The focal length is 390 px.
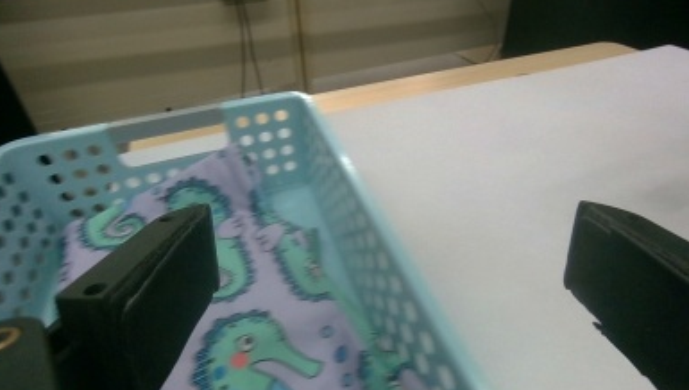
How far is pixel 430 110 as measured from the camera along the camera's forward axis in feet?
1.487

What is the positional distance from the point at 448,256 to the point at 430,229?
0.029m

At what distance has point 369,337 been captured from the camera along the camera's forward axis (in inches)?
8.54

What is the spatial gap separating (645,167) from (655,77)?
0.813 feet

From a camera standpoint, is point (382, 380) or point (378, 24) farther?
point (378, 24)

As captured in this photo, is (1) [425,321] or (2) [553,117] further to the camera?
(2) [553,117]

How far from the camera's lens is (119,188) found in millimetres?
298

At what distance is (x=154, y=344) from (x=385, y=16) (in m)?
1.703

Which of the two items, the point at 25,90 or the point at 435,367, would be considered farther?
the point at 25,90

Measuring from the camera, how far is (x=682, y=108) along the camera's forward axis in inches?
17.09

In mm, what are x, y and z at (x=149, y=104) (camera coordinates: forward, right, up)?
(1407, -701, 325)

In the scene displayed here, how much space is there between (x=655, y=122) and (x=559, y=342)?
326mm

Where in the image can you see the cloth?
[269,339]

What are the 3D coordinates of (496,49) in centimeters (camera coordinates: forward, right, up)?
(195.0, 77.4, 74.2)

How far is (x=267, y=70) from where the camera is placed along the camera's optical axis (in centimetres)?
151.0

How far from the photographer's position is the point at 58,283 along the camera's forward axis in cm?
27.1

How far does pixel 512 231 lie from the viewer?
29.5 centimetres

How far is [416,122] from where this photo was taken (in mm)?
432
